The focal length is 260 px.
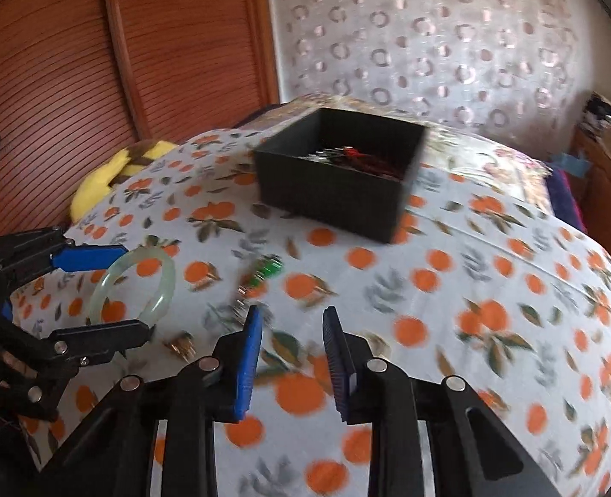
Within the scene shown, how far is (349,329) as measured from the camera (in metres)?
0.152

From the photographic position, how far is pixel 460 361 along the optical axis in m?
0.128

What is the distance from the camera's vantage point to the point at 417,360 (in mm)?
133

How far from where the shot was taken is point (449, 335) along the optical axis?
141 millimetres

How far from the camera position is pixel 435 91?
1.503m

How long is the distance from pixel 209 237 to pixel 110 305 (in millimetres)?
107

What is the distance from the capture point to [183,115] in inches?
32.89

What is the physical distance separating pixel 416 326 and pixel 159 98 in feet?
3.263

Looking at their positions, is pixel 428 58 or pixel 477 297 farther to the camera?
pixel 428 58

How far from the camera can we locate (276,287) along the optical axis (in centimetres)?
17.7

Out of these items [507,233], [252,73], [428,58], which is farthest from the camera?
[428,58]

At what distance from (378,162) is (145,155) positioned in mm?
538

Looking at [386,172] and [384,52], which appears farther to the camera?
[384,52]

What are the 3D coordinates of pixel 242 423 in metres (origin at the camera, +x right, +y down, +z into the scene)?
(-0.033, 0.094, 0.115)

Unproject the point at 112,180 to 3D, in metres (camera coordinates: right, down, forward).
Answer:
(-0.438, -0.158, 0.469)

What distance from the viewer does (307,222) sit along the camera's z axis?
0.724 ft

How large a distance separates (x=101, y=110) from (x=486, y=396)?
102.4cm

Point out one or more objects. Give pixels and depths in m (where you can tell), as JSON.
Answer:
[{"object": "gold ring", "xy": [181, 346]}, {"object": "wooden sliding door", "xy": [102, 69], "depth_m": 0.487}]
